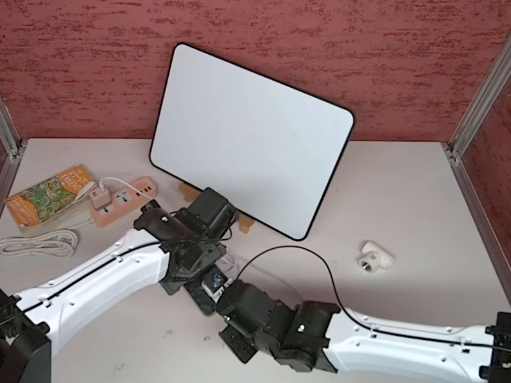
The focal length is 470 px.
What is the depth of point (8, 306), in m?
0.46
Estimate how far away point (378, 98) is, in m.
1.16
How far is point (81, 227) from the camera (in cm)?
104.6
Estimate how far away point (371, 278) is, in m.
0.98
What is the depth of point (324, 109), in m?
0.88
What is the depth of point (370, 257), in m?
0.98
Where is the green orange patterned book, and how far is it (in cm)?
(63, 200), 107.6 cm
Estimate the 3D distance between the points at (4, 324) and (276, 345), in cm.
33.2
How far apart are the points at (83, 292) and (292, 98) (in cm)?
56.8
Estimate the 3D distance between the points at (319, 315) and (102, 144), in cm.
81.4
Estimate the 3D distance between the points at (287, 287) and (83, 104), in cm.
66.8
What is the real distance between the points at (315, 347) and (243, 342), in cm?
19.7
